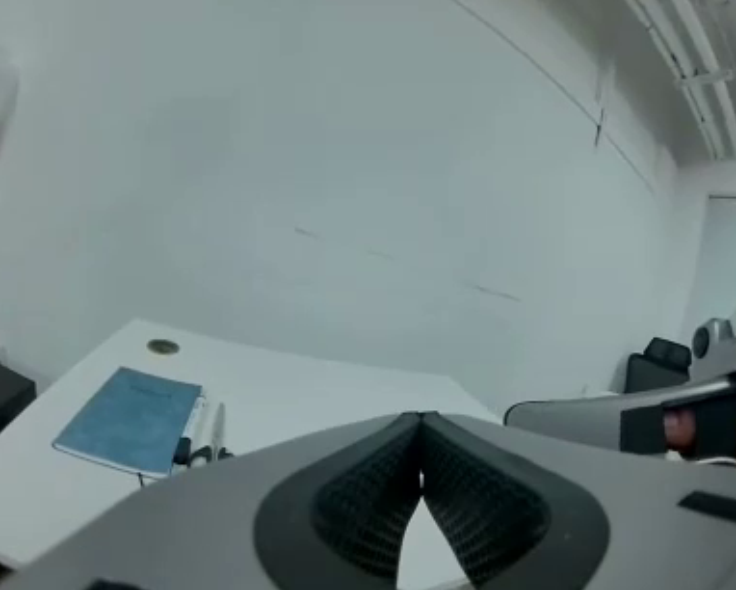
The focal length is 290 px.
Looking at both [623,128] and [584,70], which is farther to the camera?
[623,128]

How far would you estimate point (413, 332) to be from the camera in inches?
41.60

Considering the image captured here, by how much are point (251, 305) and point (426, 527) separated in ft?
2.463

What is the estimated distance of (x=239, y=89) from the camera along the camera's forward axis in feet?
2.391

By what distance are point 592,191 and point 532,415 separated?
1646 mm

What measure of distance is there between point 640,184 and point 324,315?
2.082 m

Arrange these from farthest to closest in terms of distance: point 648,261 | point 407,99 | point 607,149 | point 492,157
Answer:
1. point 648,261
2. point 607,149
3. point 492,157
4. point 407,99

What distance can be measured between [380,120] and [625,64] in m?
1.867

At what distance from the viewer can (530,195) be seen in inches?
42.67

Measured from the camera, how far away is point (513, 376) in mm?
1252

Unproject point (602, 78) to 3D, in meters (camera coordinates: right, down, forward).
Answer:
(1.299, -1.238, 1.063)

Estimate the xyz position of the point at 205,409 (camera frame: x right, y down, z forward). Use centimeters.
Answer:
(-26.6, 18.7, 44.4)

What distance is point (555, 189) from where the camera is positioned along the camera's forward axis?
111.7 centimetres

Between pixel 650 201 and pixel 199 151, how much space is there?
2.520m

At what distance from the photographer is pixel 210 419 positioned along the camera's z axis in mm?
428

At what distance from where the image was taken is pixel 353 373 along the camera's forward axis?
75.8 cm

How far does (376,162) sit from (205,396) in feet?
2.597

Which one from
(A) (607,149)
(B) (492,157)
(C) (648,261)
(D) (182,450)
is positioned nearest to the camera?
(D) (182,450)

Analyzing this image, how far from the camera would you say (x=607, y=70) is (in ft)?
3.485

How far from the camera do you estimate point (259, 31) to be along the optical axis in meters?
0.686

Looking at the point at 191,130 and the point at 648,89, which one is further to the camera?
the point at 648,89

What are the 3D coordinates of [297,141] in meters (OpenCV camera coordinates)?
(-0.224, -0.457, 0.814)

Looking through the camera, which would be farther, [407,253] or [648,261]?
[648,261]
